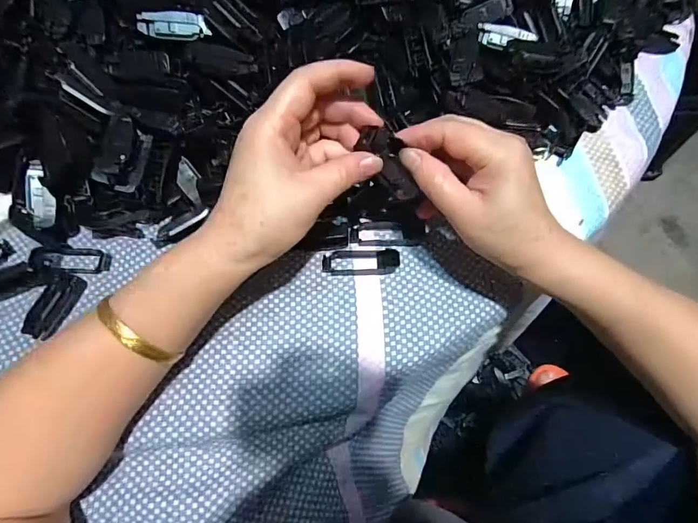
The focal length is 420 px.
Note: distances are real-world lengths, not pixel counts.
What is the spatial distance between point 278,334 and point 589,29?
0.36m

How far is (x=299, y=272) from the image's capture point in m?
0.32

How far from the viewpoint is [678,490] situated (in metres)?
0.28

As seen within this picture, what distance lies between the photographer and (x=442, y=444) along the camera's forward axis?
989 mm

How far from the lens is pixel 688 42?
0.41m

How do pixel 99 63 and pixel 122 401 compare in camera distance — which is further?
pixel 99 63

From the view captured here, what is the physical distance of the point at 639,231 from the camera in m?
1.23

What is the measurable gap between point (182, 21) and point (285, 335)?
0.750ft

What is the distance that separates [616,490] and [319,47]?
1.394ft

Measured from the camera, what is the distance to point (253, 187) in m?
0.22

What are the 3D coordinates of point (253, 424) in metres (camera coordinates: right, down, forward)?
(-0.062, 0.107, 0.277)

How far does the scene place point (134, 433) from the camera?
27.7 cm

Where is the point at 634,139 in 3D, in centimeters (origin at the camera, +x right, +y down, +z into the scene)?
(24.9, -10.6, 35.8)

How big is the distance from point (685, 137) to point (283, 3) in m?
1.37

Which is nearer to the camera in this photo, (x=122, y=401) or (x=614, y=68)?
(x=122, y=401)

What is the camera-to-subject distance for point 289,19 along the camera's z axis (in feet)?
1.10

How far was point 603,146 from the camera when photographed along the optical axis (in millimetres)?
359

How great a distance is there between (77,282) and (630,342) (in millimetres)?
382

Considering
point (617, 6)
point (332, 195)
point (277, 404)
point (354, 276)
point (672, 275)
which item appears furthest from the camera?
point (672, 275)

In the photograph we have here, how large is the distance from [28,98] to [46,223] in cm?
8.6

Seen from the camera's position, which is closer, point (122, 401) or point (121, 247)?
point (122, 401)

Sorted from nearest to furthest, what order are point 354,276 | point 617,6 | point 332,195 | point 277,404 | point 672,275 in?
point 332,195 → point 277,404 → point 354,276 → point 617,6 → point 672,275

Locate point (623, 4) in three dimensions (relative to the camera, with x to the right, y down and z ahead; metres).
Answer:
(0.238, -0.223, 0.358)
